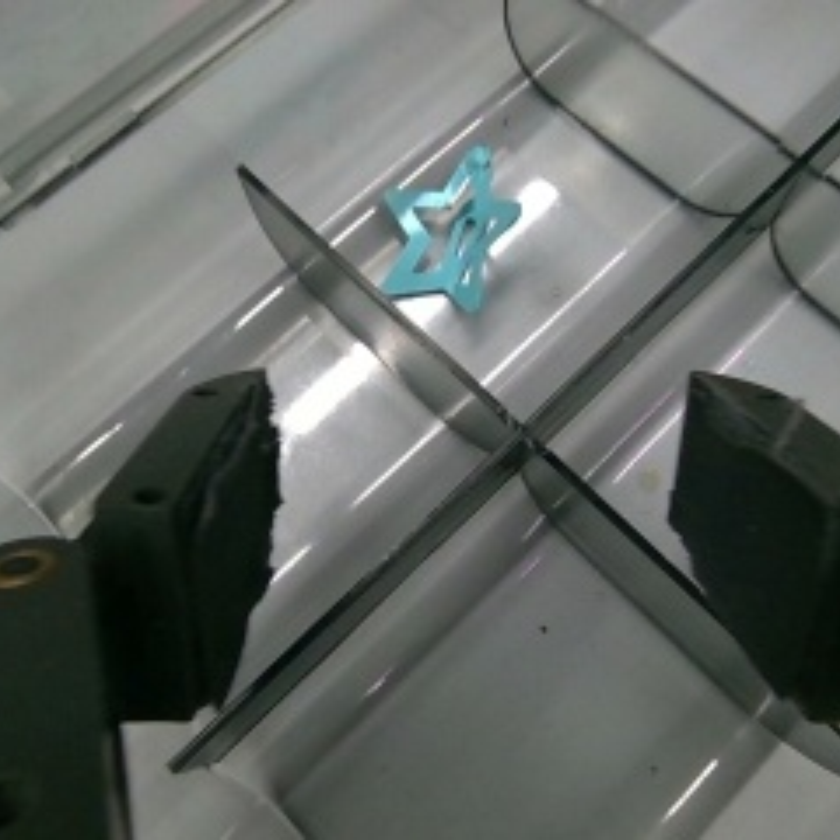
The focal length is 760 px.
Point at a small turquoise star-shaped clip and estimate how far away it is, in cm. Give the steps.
Location: (488, 215)
Endpoints: (399, 226), (504, 230)
Size in pixels = √((504 − 399)² + (230 − 226)²) = 105 px
Physical size ≈ 1.8 cm
Depth = focal length × physical size ÷ size in pixels = 760 × 1.8 ÷ 105 = 13.0 cm
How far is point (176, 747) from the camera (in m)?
0.112
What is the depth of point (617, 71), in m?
0.128
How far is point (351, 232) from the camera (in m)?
0.137
